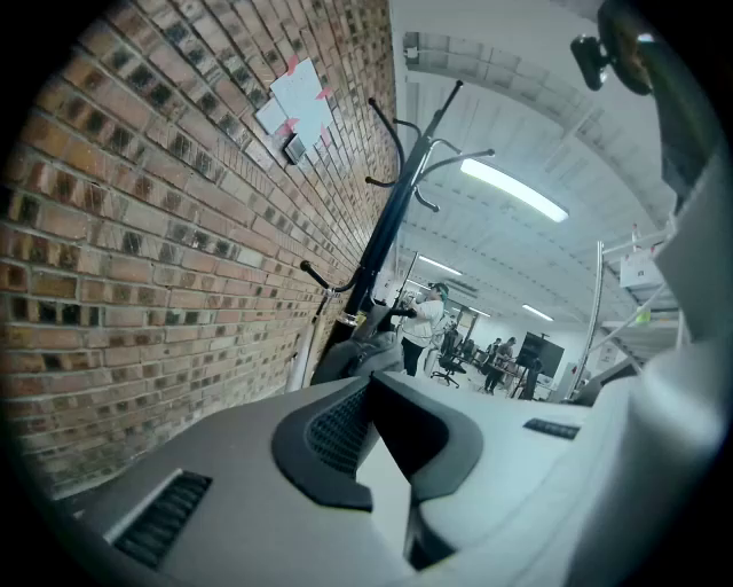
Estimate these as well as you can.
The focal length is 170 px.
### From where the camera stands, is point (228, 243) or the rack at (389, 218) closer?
I'd say the rack at (389, 218).

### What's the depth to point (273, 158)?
I'd estimate 437 mm.

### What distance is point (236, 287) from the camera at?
I'd say 537 mm.

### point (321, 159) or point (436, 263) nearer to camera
point (321, 159)

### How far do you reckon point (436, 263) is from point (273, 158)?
I get 4494 mm.

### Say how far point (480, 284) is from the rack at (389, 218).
Straight line: 5128 mm.

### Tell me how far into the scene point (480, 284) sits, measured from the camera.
Around 4416 mm.

